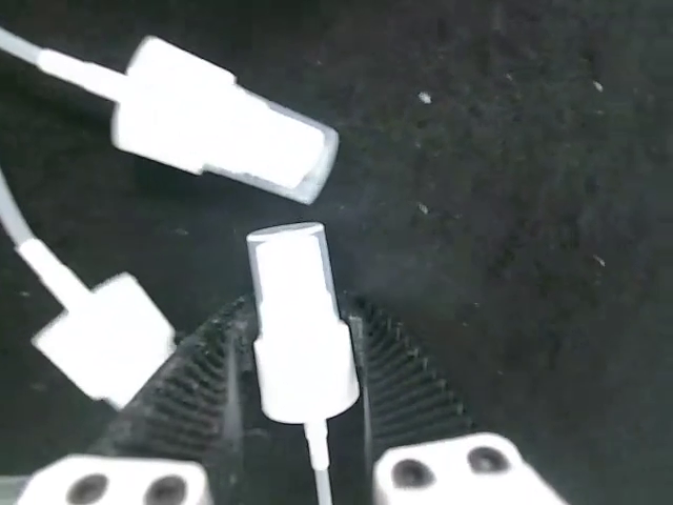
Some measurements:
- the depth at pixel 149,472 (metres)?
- about 0.073 m
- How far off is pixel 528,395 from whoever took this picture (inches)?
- about 5.7 in
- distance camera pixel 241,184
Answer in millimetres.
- about 118 mm
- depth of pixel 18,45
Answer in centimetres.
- about 10.5 cm
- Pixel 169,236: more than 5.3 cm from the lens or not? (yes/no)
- yes
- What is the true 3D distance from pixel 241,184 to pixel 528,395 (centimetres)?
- about 10.6 cm
